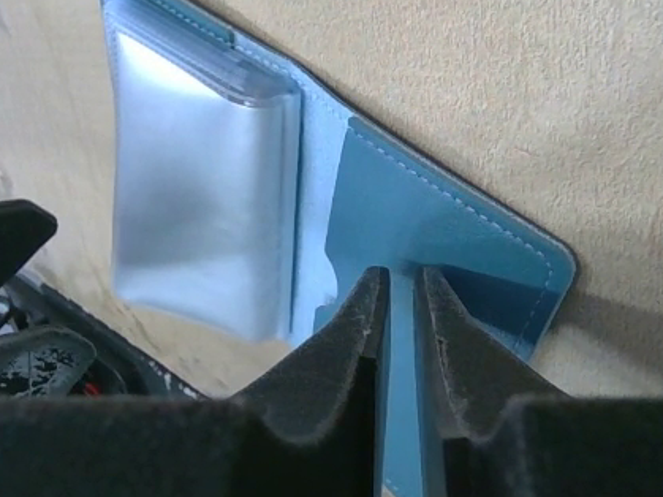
Say which is more distant from the camera: point <584, 306> or point <215, 293>. Tell me briefly.
Point <215, 293>.
How far away does point <440, 81> sit from the point where this was shot? Tell me briefly.
It's about 13.3 cm away.
Quick one: point <284, 317> or point <333, 67>, which is farther out from the camera? Tell me briefly.
The farther one is point <284, 317>.
For this image, determine the depth of point <165, 361>. Tell me briefly.
That's 36.5 cm.
Check whether the distance from the camera to point <7, 59> exceeds 20 cm.
Yes
How far are point <333, 67> and point <165, 361> from each other? Tell me briefly.
Estimated: 24.6 cm.
